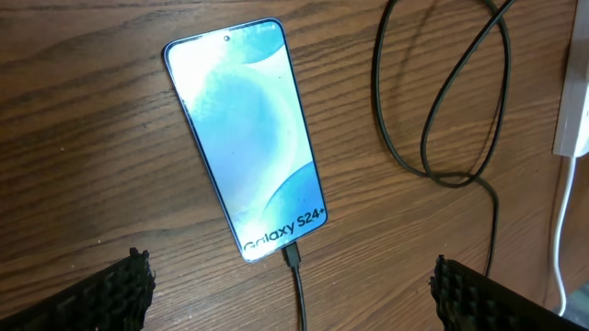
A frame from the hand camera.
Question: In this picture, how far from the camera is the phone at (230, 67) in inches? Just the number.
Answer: 7.1

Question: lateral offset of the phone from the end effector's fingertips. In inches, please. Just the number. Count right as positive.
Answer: -1.5

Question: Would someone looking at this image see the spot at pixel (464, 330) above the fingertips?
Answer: no

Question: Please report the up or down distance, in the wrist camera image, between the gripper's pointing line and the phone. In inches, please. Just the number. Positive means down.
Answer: -1.8

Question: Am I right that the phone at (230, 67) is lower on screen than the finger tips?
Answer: no

